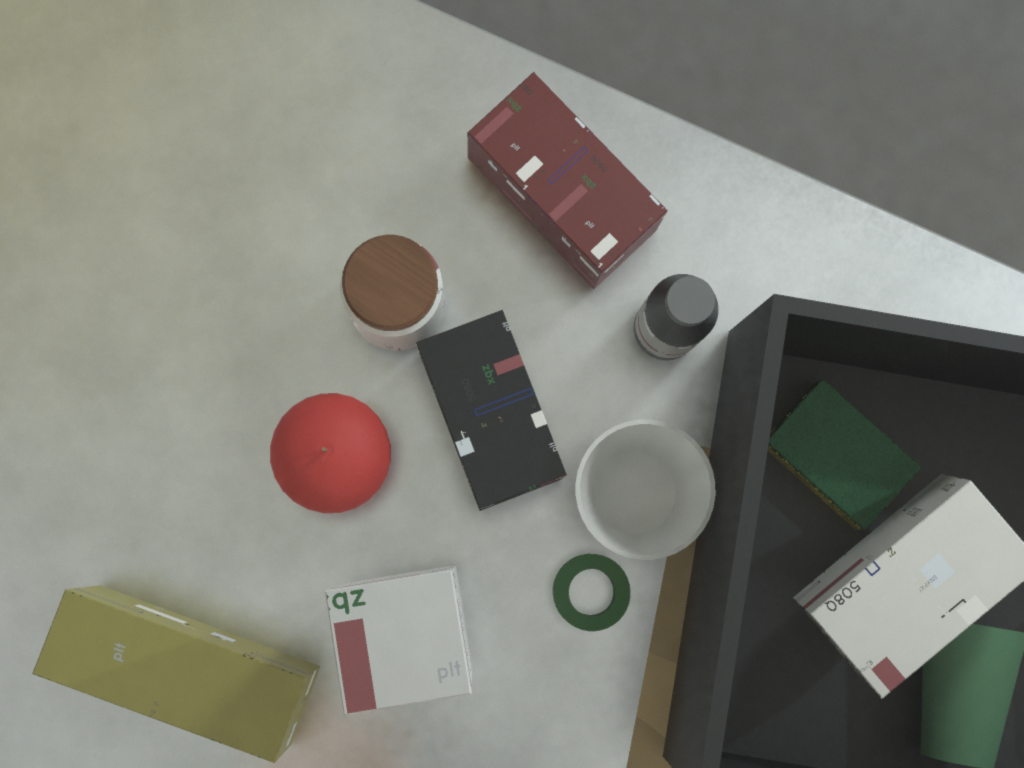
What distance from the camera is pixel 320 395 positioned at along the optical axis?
1045mm

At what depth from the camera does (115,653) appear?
3.230 ft

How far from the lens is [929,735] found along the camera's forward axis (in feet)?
3.399

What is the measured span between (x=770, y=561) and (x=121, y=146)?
1.785ft

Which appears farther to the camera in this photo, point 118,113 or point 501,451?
point 118,113

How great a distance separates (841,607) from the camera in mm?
970

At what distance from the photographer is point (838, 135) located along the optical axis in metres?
1.692

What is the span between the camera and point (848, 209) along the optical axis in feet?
3.670

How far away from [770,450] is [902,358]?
0.373ft

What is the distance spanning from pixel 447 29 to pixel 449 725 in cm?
49.3

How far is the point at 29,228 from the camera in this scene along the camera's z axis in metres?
1.104

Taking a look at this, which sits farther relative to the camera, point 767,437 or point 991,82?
point 991,82

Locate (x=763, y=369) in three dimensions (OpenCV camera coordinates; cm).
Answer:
(15.0, -0.9, 93.3)

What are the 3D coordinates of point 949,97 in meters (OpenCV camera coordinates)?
(0.410, -0.269, 1.464)

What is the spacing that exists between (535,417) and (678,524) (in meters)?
0.126

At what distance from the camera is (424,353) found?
1.025m

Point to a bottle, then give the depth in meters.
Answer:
[676, 317], 0.977 meters

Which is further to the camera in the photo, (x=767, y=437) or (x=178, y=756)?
(x=178, y=756)
